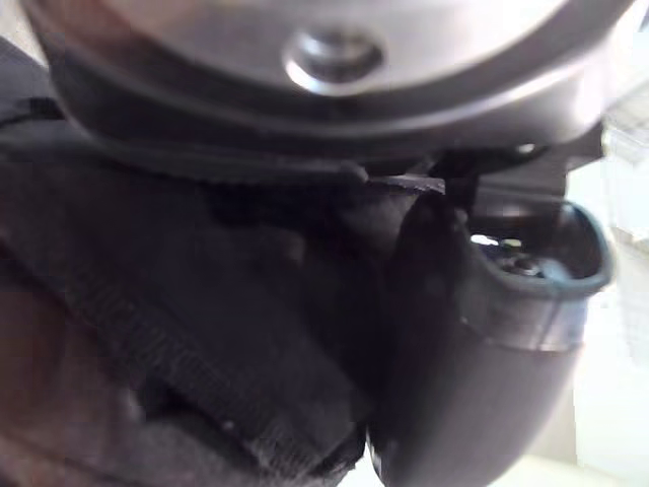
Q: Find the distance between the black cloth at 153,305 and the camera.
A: 0.064 m.
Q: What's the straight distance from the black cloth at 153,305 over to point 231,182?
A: 0.032 m.
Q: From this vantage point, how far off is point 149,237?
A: 0.067 m.
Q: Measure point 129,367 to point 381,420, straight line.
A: 0.064 m.
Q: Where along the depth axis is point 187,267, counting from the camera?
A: 0.069 m.
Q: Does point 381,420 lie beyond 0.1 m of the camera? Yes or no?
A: No.
